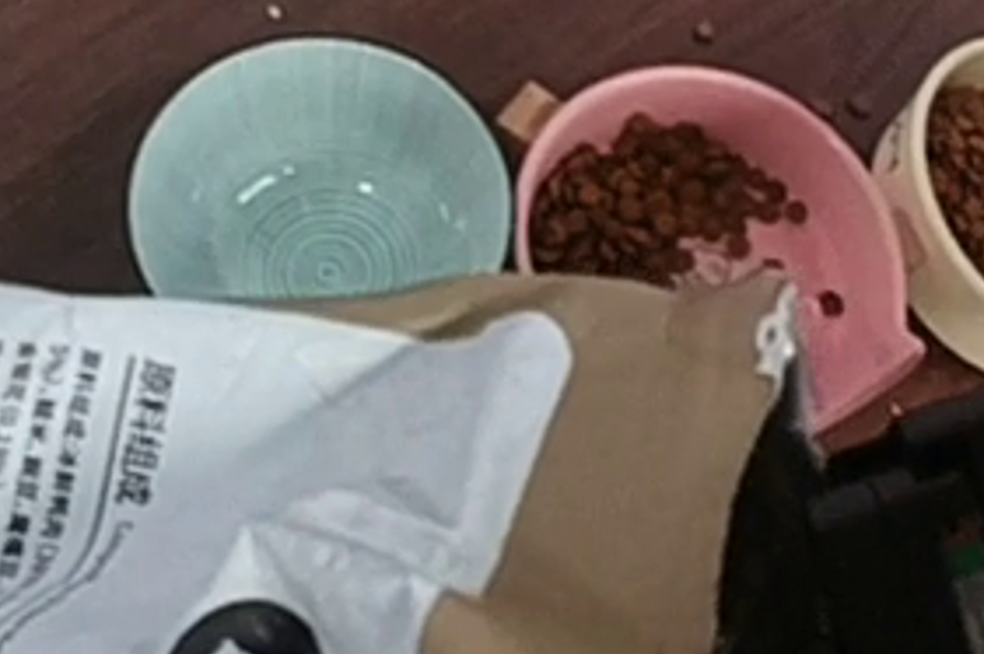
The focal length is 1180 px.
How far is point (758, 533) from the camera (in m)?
0.14
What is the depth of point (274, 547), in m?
0.11
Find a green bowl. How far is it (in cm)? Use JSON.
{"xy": [313, 169], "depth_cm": 36.1}
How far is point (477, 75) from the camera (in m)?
0.42
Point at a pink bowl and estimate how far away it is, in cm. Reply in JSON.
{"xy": [842, 253], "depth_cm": 38.5}
